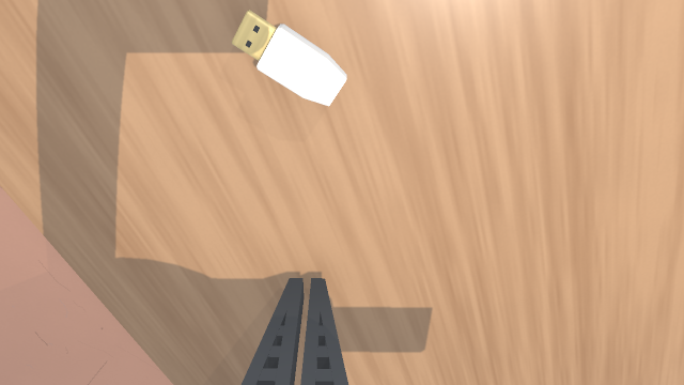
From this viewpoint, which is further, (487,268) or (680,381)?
(680,381)

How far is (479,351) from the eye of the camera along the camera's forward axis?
14.8 centimetres

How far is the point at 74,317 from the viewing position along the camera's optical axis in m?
0.14

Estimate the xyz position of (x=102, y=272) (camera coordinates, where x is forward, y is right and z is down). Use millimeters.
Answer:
(129, -75, 25)

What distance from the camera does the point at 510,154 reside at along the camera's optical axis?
10.8cm

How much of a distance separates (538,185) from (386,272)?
51 millimetres

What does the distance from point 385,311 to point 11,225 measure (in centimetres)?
11.8

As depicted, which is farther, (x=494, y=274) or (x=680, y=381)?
(x=680, y=381)

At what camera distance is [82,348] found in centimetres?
15.0

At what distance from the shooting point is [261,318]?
139 millimetres

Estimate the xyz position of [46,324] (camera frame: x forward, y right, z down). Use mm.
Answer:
(144, -103, 46)

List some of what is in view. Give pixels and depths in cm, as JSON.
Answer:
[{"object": "plug", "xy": [290, 59], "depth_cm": 8.8}]

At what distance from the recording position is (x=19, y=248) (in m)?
0.13

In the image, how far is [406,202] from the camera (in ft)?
0.38

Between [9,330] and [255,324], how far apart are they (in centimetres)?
8.9

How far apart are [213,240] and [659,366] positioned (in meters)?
0.17

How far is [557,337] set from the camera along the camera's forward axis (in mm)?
145
